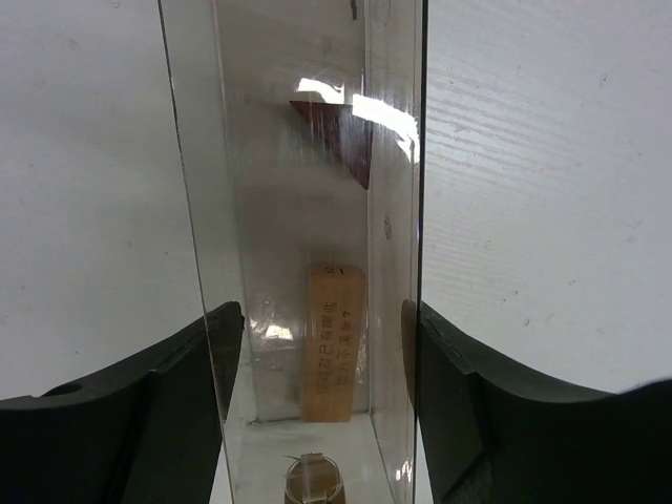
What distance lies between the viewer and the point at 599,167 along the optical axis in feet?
0.637

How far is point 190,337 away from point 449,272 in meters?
0.132

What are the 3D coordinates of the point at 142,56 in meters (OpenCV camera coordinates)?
(-0.075, -0.077, 0.158)

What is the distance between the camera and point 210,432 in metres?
0.112

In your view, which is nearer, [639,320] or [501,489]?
[501,489]

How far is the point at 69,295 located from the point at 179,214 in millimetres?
62

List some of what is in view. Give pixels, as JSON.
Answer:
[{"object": "pale tan flat bar", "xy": [334, 347]}, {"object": "clear plastic box", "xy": [194, 211]}]

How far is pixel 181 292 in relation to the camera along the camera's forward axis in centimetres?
18.8

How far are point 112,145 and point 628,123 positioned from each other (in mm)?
227

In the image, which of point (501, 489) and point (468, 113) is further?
point (468, 113)

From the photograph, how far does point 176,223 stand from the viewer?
0.585ft

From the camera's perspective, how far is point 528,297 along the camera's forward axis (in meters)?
0.211

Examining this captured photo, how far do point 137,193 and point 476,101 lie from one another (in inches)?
5.88

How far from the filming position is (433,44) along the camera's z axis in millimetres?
169

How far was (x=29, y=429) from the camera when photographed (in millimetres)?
49

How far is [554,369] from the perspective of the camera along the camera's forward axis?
22.6 cm

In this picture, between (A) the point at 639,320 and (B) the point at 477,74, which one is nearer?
(B) the point at 477,74

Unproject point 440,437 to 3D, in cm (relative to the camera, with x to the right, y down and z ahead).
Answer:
(2.5, 4.5, 10.1)
